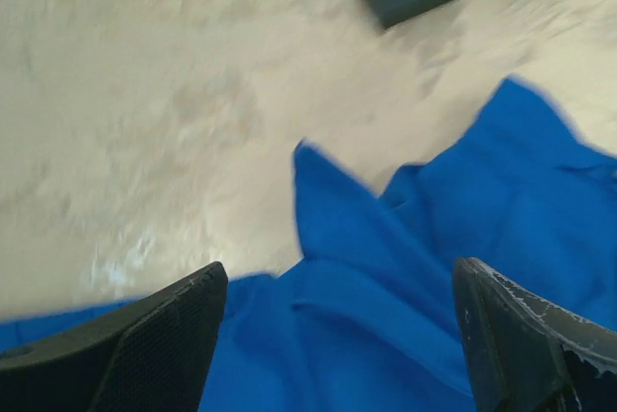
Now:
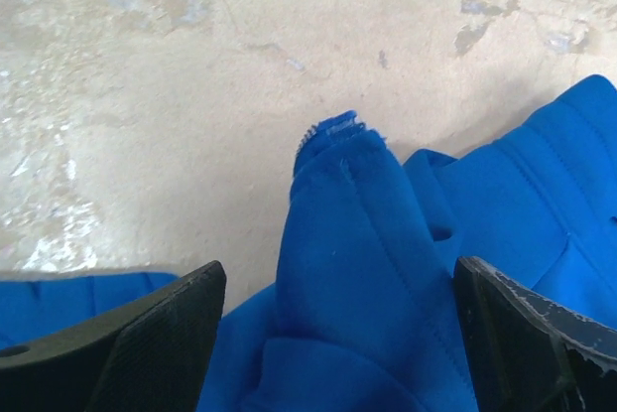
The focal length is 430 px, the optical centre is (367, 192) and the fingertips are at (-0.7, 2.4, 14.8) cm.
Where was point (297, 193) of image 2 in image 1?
[298, 203]
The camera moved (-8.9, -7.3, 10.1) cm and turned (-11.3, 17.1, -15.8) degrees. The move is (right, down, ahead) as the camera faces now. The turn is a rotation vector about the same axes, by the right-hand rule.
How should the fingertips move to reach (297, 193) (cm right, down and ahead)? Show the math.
In image 1: (298, 203)
Lens distortion: small
Corrected for the turn = (298, 203) rotated by (11.3, -17.1, 15.8) degrees = (166, 74)
Parallax in x = 166 − 297 = -131 px
Pixels from centre = 166 − 367 = -201 px
Depth = (focal length × move right − pixels from centre × move ahead) / parallax = (430 × (-8.9) − (-201) × 10.1) / (-131) = (-3827 − (-2030.1)) / (-131) = -1796.9 / (-131) = 13.7 cm
Right of the camera = (x − centre x) × depth / focal length = (297 − 367) × 13.7 / 430 = -2.2 cm
Down from the camera = (y − centre y) × depth / focal length = (193 − 192) × 13.7 / 430 = 0.0 cm
Offset = (right, down, depth) − fingertips = (-2.2, 0.0, 13.7) − (-0.7, 2.4, 14.8) = (-1.5, -2.4, -1.1) cm
Between the fingers? no
